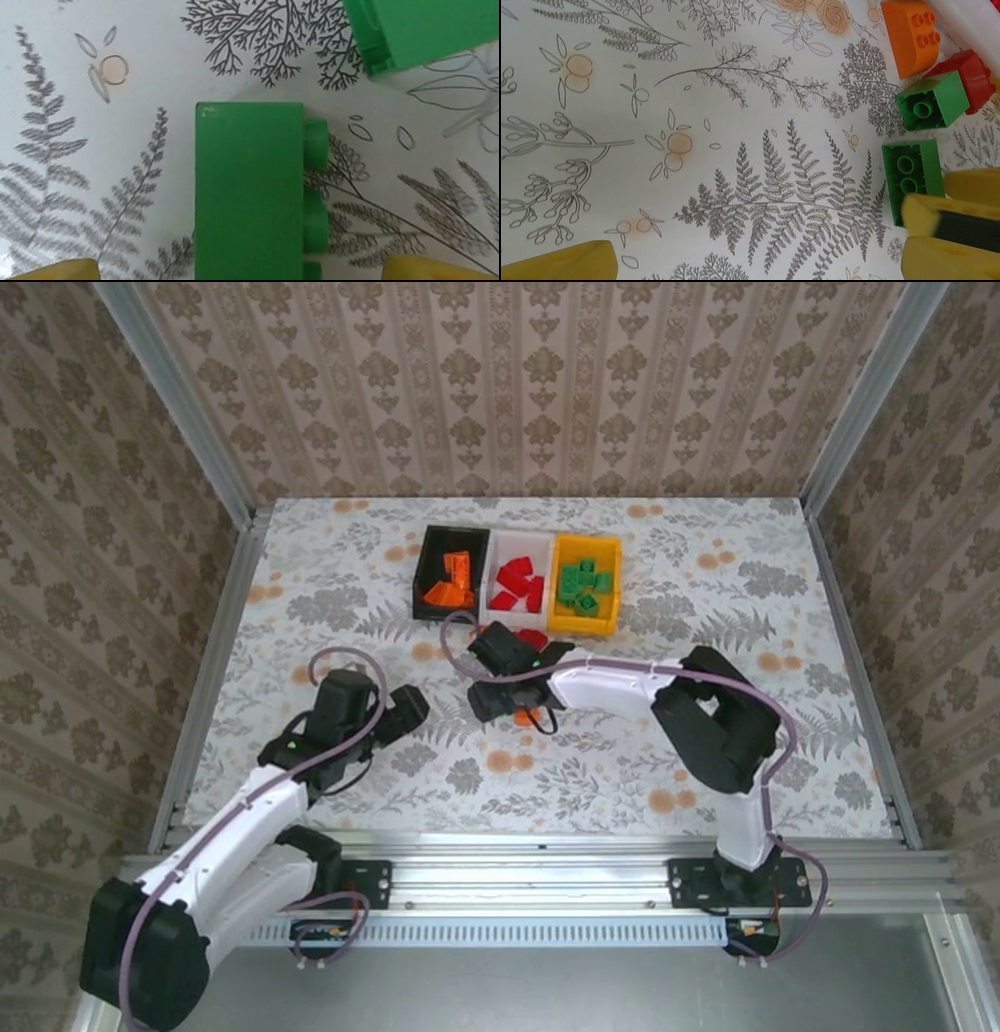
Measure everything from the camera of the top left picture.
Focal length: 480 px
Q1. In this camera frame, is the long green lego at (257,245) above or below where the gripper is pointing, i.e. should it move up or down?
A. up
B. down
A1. A.

